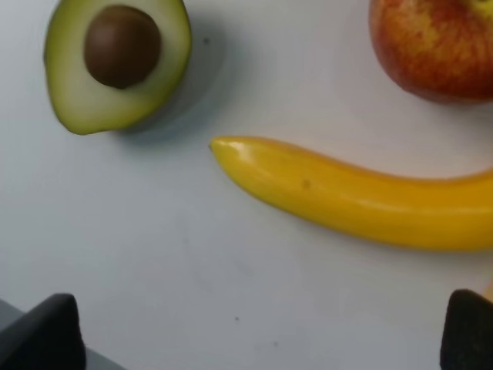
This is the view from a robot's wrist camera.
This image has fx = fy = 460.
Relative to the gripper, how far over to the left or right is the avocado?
2.5 inches to the left
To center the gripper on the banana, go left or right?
Right
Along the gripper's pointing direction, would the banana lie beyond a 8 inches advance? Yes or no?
No
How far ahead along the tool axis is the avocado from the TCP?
About 4.7 inches
